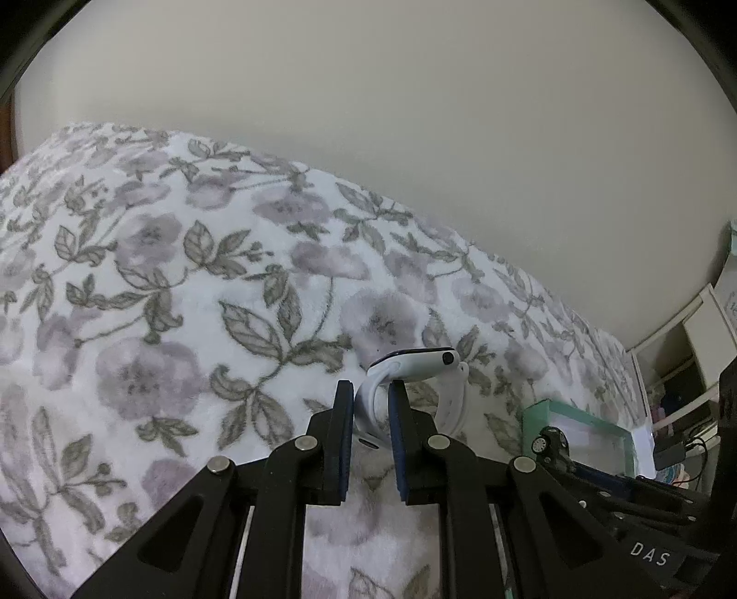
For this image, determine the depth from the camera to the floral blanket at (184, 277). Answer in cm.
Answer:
about 17.1 centimeters
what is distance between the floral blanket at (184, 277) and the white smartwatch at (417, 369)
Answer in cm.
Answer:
about 16.9 centimeters
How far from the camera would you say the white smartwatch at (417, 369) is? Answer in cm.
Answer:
about 12.0 centimeters
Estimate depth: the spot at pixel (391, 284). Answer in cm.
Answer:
about 24.3 centimeters
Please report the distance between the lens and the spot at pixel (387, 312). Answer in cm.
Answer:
about 21.6 centimeters
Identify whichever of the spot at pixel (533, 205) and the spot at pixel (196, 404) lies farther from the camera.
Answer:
the spot at pixel (533, 205)
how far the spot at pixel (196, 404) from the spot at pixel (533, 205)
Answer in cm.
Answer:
about 39.7 centimeters
